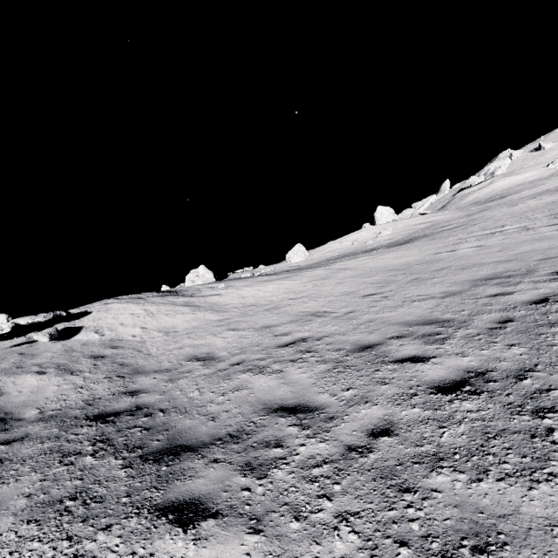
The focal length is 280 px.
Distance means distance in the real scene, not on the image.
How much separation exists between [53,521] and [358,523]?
309 centimetres

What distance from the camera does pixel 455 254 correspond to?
14609 mm

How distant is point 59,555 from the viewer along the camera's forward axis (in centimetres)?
252

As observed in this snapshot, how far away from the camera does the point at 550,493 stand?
225 cm

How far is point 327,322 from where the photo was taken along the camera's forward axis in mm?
8719

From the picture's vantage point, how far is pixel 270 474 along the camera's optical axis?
10.5 feet

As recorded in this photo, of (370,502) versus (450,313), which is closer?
(370,502)

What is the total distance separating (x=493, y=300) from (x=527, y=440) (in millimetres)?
5183

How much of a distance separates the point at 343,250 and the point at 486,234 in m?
18.3

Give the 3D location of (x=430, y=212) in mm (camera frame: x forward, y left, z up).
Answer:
(43375, -23517, 10369)

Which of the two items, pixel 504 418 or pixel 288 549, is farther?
pixel 504 418

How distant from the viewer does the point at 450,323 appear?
6230 mm

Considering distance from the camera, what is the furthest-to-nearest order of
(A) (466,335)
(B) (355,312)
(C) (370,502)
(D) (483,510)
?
1. (B) (355,312)
2. (A) (466,335)
3. (C) (370,502)
4. (D) (483,510)

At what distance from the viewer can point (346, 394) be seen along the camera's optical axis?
4.44 meters

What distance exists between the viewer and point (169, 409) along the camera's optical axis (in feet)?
17.1

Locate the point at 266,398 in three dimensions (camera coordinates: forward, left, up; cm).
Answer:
(489, 22, -210)

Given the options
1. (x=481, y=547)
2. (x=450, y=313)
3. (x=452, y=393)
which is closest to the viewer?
(x=481, y=547)

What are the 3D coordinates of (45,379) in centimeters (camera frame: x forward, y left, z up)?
(710, 594, -256)

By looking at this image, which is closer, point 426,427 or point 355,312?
point 426,427

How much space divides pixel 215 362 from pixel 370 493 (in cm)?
539

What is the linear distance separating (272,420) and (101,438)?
9.14ft

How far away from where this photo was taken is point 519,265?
9.52m

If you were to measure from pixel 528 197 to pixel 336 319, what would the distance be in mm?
43454
